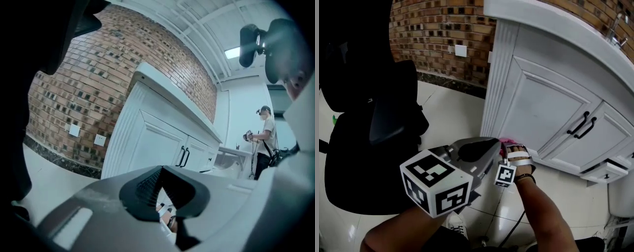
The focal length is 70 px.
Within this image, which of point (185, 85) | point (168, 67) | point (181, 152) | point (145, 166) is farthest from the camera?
point (185, 85)

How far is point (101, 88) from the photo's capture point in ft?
1.649

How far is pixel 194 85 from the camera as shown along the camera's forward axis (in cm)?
112.8

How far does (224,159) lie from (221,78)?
220.8 cm

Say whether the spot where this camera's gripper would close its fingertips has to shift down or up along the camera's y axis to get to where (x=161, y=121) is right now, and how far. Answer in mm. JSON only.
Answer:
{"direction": "up", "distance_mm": 76}

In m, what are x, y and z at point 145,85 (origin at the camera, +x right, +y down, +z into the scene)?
(-0.052, -0.149, 0.242)

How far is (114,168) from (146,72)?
0.322 metres

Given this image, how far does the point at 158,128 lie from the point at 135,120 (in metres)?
0.092

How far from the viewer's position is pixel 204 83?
131.3cm

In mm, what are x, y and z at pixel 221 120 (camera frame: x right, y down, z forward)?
(1467, -161, 1459)

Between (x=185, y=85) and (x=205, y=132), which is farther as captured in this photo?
(x=185, y=85)

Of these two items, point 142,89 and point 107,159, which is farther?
point 142,89

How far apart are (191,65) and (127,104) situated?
154.1cm

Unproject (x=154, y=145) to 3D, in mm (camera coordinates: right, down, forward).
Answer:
(-19, 68, 286)

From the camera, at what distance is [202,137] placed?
47.7 cm

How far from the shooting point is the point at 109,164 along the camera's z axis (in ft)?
0.644

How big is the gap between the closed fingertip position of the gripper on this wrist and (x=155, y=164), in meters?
0.215

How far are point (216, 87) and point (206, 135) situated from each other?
7.334 feet

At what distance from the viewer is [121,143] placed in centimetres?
21.6

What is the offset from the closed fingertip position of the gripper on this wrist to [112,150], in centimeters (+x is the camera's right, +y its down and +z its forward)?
(-15.5, 1.7, 9.2)

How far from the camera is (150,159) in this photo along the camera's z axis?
11.04 inches

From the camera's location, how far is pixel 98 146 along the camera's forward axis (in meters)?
0.520

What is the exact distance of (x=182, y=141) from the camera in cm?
36.7

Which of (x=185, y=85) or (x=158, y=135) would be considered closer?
(x=158, y=135)

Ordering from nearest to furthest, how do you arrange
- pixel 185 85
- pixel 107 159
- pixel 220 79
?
pixel 107 159 < pixel 185 85 < pixel 220 79

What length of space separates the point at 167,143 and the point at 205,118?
0.272 meters

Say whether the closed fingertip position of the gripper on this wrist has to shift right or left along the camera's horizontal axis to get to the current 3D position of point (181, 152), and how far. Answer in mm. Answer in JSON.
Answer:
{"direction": "right", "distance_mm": 105}
